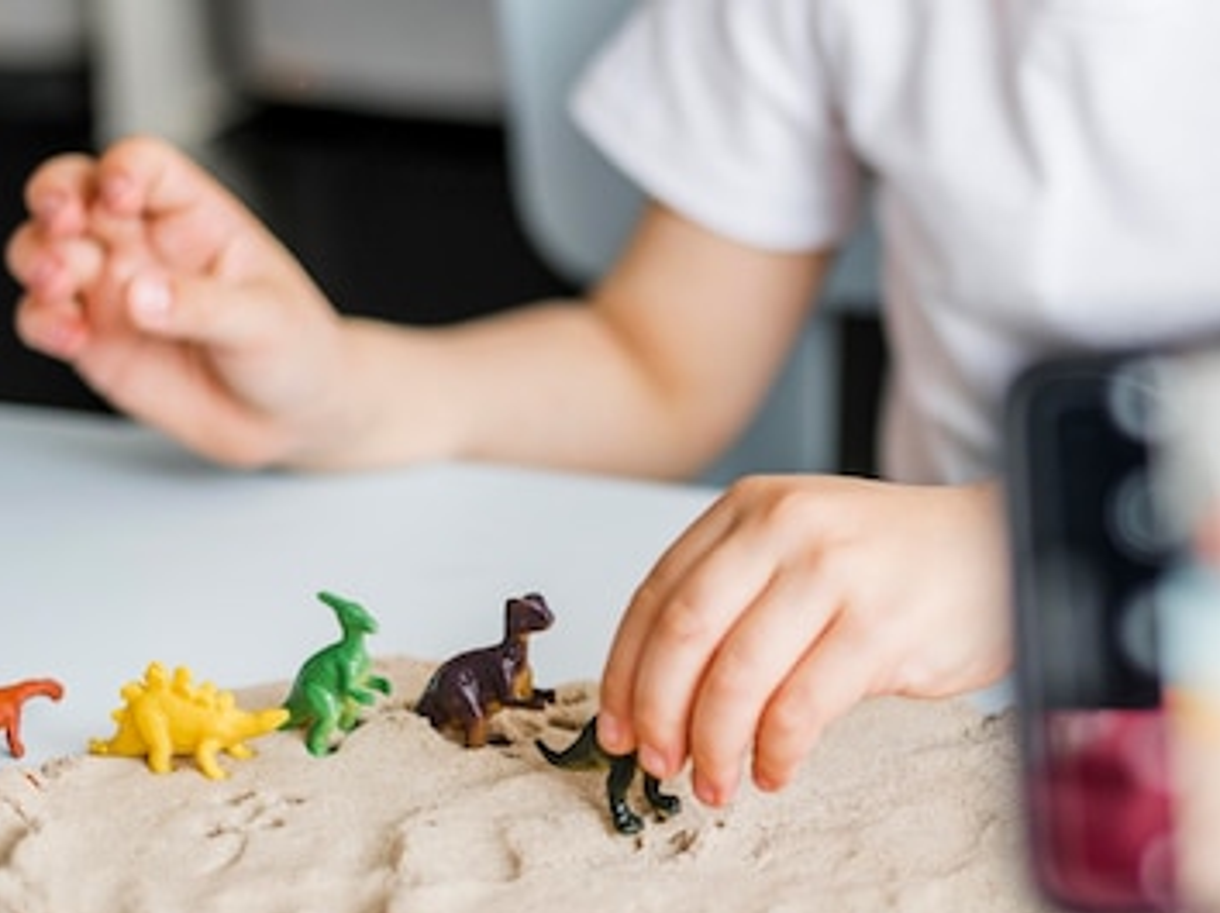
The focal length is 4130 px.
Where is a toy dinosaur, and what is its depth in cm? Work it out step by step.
Position in the image: (184, 725)
Edge pixels: (94, 742), (284, 721)
Apparent size = sqrt((284 - 94)^2 + (742 - 721)^2) = 191 px
Physical size ≈ 5.0 cm
Distance from the camera = focal length * physical size / apparent size = 4130 * 5.0 / 191 = 108.1 cm
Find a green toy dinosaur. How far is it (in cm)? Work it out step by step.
Position in the image: (336, 680)
Edge pixels: (315, 752), (360, 604)
Apparent size = sqrt((360 - 315)^2 + (752 - 604)^2) = 155 px
Physical size ≈ 4.2 cm
Distance from the camera = focal length * physical size / apparent size = 4130 * 4.2 / 155 = 111.9 cm
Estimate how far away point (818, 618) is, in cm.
104.5
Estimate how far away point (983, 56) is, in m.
1.401
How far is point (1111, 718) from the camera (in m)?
0.779
